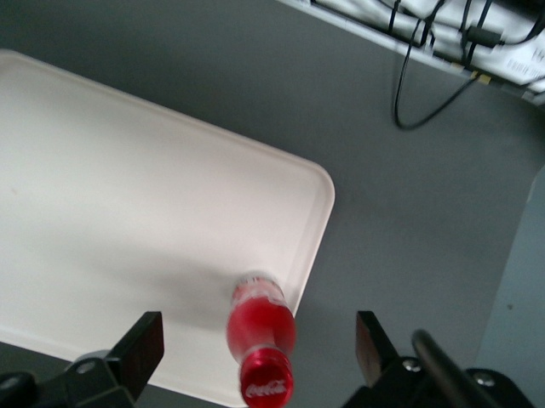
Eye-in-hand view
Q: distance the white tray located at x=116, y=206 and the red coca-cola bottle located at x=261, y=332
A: Estimated: 21.4 cm.
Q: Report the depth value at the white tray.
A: Around 32.9 cm.
